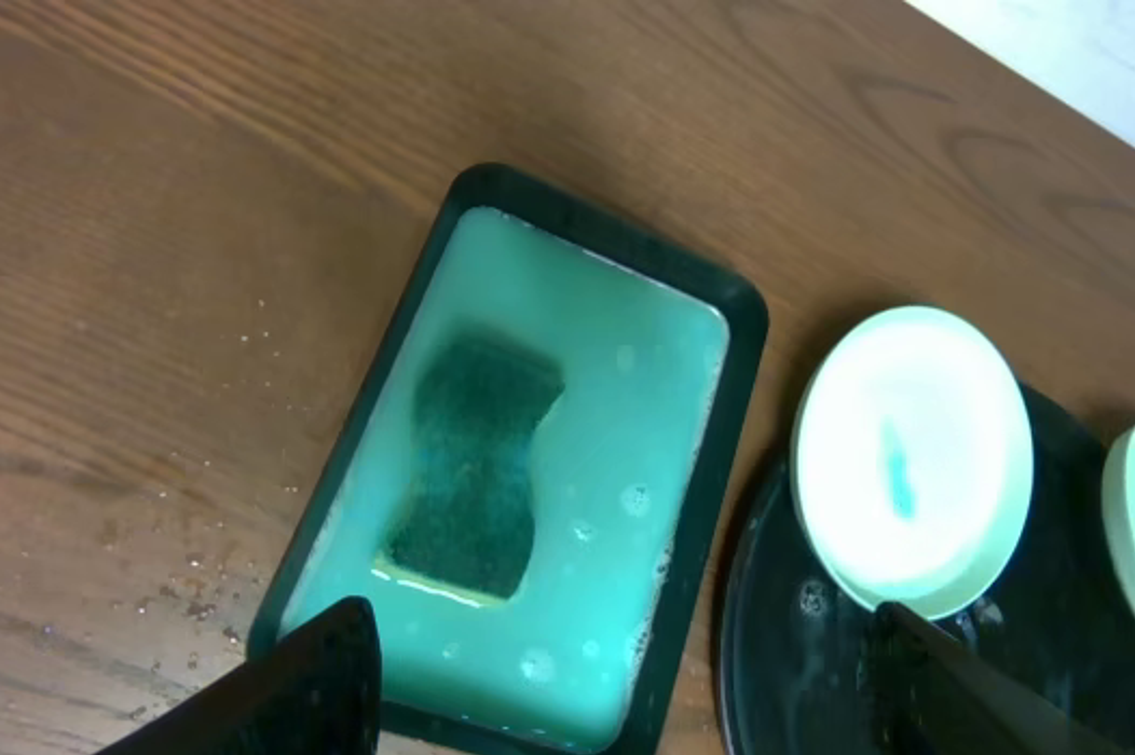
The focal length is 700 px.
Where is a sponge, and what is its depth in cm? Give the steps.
Location: (475, 467)
Edge pixels: (450, 585), (499, 340)
Size in pixels = √((499 - 450)² + (585 - 340)²) = 250 px
Actual size ≈ 12.8 cm
Distance from the camera = focal length × actual size / size in pixels = 700 × 12.8 / 250 = 35.8 cm
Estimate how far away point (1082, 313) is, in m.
0.54
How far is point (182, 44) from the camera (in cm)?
36.2
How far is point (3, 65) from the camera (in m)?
0.33
